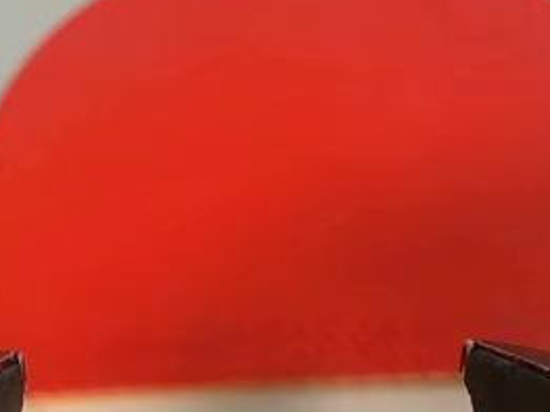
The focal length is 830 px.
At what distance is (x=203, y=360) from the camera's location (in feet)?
0.526

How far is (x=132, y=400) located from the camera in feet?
0.512

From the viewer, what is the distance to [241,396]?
0.155 m

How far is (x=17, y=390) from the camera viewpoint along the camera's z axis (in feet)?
0.307

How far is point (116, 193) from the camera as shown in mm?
188

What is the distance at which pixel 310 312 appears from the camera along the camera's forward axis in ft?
0.542

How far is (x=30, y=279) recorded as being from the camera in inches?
6.87

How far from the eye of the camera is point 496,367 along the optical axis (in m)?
0.100

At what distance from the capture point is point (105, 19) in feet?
0.728
